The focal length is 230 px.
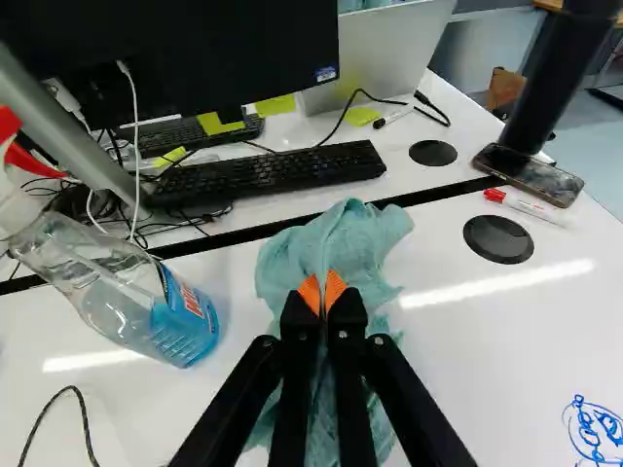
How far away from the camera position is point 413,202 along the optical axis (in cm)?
40.1

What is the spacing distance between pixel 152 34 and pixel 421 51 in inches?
20.55

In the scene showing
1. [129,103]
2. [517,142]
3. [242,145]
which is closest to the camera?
[129,103]

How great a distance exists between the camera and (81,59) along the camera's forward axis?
289 mm

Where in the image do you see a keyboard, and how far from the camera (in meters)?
[268,174], 0.436 meters

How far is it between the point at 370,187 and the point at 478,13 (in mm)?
1959

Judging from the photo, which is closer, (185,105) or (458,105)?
(185,105)

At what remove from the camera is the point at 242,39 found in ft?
1.051

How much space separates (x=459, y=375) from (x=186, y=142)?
0.693 meters

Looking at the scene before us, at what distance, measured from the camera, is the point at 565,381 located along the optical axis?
0.226m

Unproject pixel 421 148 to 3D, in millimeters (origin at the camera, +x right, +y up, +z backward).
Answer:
(208, 193, -476)

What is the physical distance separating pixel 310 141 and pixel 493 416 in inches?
21.62

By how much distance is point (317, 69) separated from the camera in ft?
1.232

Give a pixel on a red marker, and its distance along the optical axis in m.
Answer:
(526, 206), 0.350 m

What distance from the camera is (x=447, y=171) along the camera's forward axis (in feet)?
1.404

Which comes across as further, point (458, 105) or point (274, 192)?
point (458, 105)

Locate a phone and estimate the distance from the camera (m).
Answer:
(528, 175), 0.385 m

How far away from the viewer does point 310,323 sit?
12.9cm

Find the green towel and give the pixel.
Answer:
(341, 244)

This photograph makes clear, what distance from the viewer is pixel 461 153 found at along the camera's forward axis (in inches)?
17.88

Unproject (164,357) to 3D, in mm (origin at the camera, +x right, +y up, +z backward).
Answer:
(-157, -117, -234)
